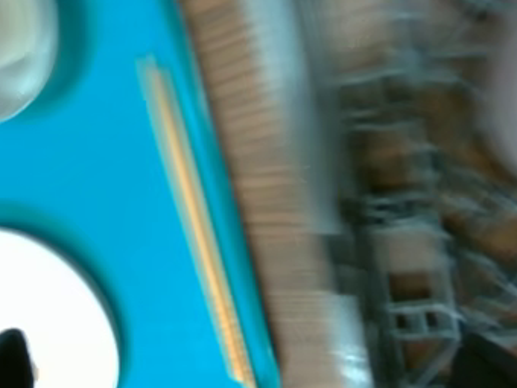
TCP to the teal tray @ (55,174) along tool axis: 0.254 meters
the teal tray lateral displacement relative to the gripper: left 0.135 meters
